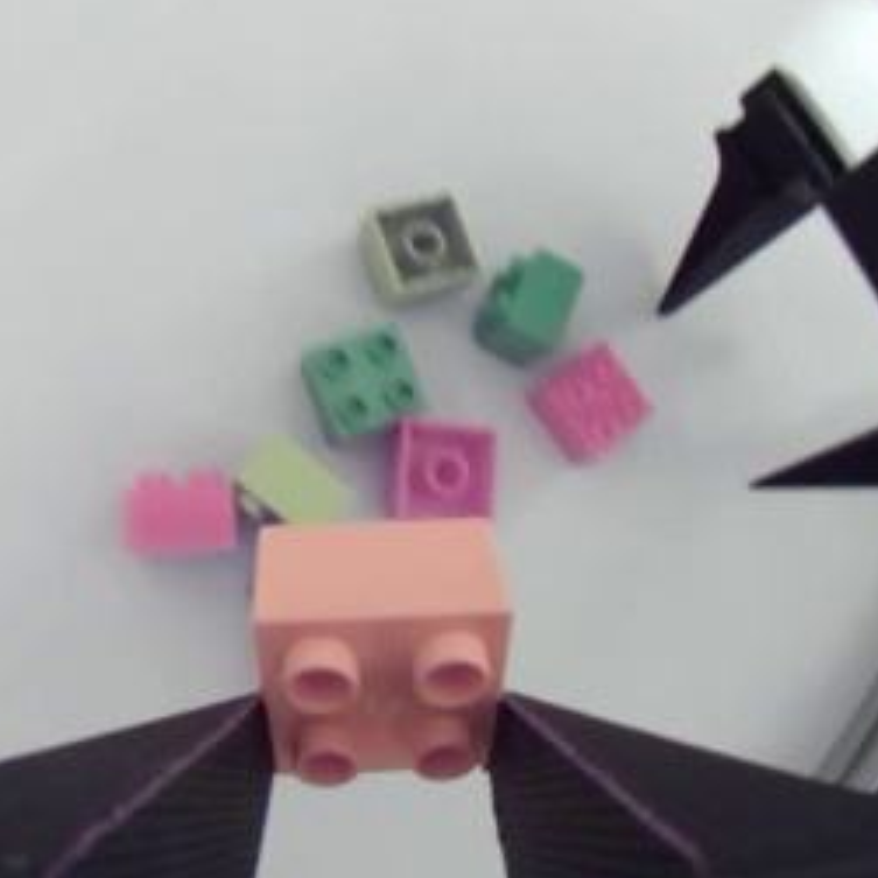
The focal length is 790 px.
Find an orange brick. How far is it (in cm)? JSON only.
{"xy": [386, 613], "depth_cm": 9.6}
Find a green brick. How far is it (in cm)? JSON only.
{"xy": [362, 383], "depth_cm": 24.8}
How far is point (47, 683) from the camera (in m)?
0.24
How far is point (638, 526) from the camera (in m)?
0.29
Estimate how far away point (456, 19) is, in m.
0.28
